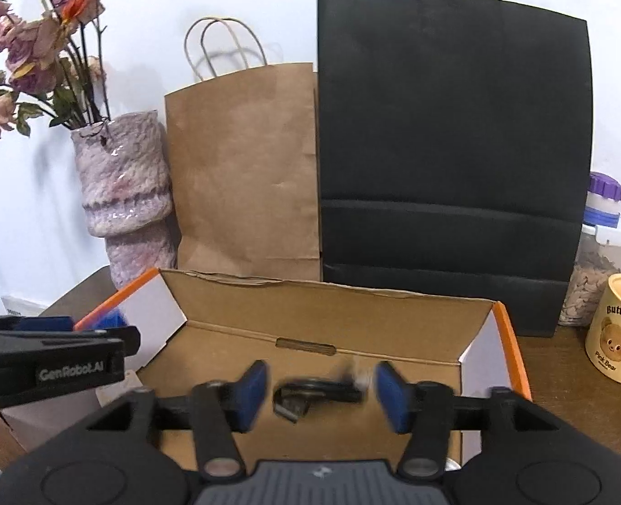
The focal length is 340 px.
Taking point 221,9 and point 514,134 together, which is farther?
point 221,9

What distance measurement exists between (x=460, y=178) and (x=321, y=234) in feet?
0.488

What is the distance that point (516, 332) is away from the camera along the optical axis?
0.968 feet

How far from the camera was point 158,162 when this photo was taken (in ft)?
1.304

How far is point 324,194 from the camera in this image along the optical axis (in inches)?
11.93

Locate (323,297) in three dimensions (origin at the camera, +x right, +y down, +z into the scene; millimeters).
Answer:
(11, 38, 281)

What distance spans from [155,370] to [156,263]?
184mm

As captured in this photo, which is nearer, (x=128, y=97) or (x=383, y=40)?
(x=383, y=40)

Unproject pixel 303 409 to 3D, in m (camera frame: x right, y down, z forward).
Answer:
(-0.006, 0.116, 0.231)

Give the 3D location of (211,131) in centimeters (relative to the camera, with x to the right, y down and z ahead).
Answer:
(-11.5, -14.2, 36.4)

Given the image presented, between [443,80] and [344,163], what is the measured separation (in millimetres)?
114

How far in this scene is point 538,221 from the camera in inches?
9.93

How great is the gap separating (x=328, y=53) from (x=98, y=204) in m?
0.312

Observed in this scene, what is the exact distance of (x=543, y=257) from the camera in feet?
0.858

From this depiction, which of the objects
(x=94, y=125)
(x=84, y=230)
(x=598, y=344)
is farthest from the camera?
(x=84, y=230)

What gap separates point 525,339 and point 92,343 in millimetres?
360

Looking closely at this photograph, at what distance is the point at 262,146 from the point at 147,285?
18.5 centimetres

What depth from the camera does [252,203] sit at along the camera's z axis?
1.199 feet

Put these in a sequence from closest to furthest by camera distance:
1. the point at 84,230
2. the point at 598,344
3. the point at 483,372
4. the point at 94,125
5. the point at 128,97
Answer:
the point at 483,372
the point at 598,344
the point at 94,125
the point at 128,97
the point at 84,230

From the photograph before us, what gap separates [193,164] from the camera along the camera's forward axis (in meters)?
0.389

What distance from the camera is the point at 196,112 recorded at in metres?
0.367

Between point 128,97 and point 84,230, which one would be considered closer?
point 128,97

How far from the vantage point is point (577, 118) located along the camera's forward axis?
20.6 cm
